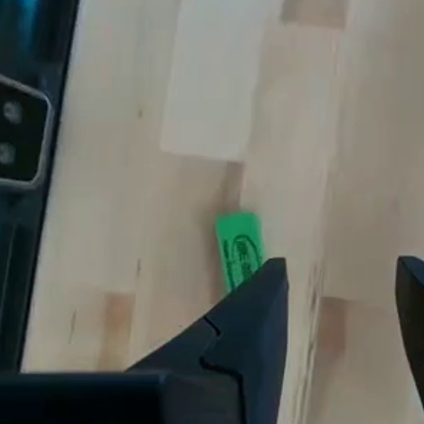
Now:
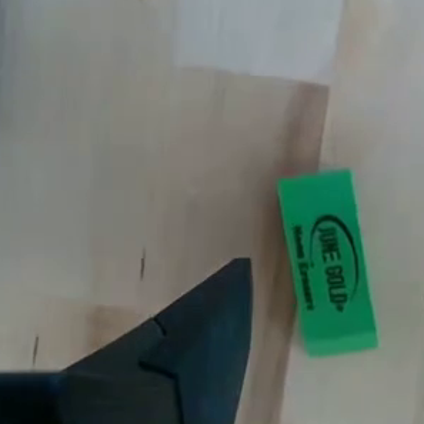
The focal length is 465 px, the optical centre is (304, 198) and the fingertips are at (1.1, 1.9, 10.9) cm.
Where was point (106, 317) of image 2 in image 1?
[116, 298]
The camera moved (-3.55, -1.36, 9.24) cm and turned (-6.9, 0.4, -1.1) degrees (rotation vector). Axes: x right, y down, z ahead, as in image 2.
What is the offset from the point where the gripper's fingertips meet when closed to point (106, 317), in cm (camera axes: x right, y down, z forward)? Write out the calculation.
In image 1: (116, 298)
Lens distortion: small
Without the rotation = (116, 298) rotated by (6.9, -0.4, 1.1) degrees = (114, 237)
Shift in y = 237 - 317 = -80 px
Pixels from centre = 237 - 198 = 39 px
Depth = (focal length * move down - pixels from centre * move ahead) / shift = (465 * (-1.36) - 39 * 9.24) / (-80) = (-632.4 - 360.36) / (-80) = -992.76 / (-80) = 12.4 cm
Right of the camera = (x - centre x) * depth / focal length = (106 - 304) * 12.4 / 465 = -5.3 cm
Down from the camera = (y - centre y) * depth / focal length = (317 - 198) * 12.4 / 465 = 3.2 cm
From the fingertips = (right, down, depth) - fingertips = (-5.3, 3.2, 12.4) - (1.1, 1.9, 10.9) = (-6.4, 1.3, 1.5) cm
Between the fingers? no
